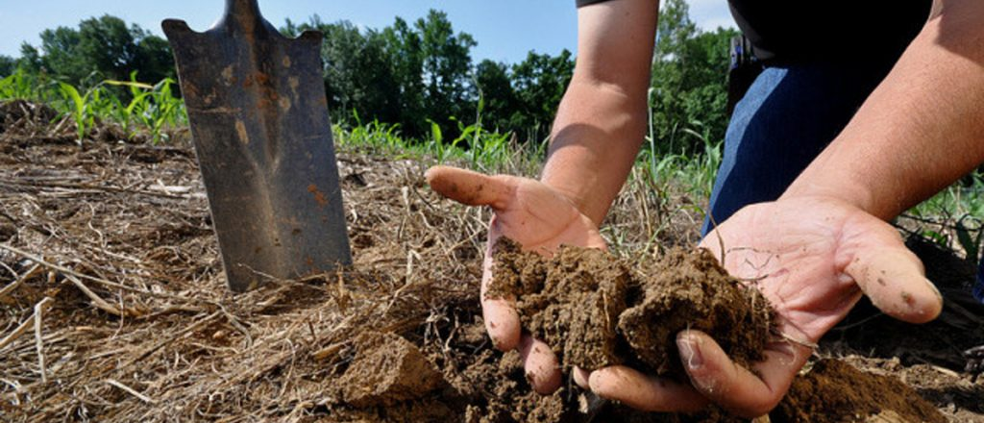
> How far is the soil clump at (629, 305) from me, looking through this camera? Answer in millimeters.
401
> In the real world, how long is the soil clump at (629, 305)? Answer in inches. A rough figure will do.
7
